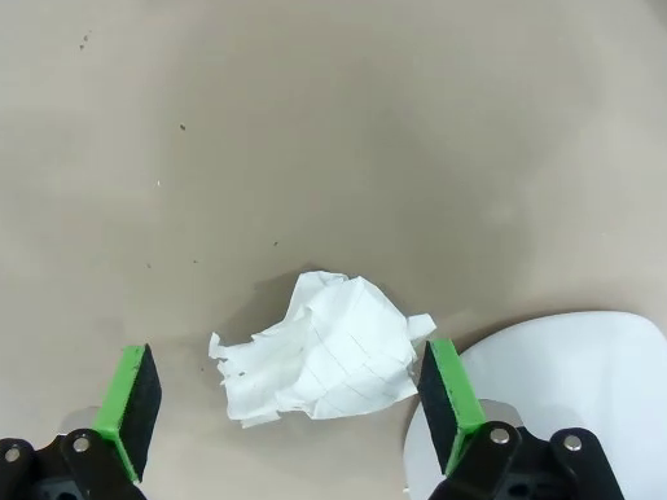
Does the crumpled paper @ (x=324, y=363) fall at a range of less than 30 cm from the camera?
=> yes
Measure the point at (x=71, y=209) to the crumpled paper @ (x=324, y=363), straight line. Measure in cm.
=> 9.3 cm
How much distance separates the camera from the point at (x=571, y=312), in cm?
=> 16.7 cm
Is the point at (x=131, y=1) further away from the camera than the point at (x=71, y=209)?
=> no
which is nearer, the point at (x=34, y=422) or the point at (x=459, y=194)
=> the point at (x=459, y=194)
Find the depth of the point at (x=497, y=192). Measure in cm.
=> 13.9 cm
